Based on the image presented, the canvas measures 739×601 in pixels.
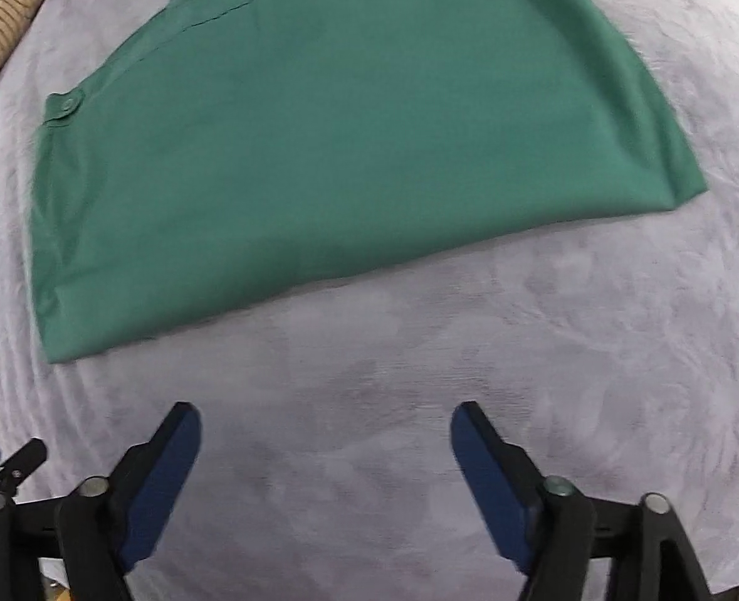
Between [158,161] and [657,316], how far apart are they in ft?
1.062

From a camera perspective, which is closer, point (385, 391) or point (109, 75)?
point (385, 391)

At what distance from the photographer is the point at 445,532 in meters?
0.192

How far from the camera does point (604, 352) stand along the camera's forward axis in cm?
16.7

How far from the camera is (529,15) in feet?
0.625

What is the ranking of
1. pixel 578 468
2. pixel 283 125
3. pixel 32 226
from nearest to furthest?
pixel 578 468, pixel 283 125, pixel 32 226

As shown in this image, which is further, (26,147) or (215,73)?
(26,147)

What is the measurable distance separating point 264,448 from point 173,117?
24.1 cm

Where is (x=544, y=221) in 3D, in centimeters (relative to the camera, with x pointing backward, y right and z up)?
(-18.2, 9.1, 4.1)

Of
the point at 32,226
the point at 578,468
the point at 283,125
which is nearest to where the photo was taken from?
the point at 578,468

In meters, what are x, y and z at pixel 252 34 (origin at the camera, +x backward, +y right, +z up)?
(-0.233, -0.082, 0.204)

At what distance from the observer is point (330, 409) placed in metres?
0.209

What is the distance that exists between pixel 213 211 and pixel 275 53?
0.127 metres

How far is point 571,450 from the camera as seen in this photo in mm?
173

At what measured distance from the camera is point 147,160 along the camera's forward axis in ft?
0.766

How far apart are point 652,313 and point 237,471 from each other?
258mm

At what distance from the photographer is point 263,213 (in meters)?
0.211

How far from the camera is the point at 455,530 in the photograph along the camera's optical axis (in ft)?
0.626

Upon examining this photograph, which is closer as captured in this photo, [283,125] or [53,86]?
[283,125]

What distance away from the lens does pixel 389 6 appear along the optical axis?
0.695 ft

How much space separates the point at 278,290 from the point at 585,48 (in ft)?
0.827

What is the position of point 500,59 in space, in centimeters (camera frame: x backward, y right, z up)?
(-19.5, 8.5, 14.7)

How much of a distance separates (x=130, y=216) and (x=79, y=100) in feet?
0.622
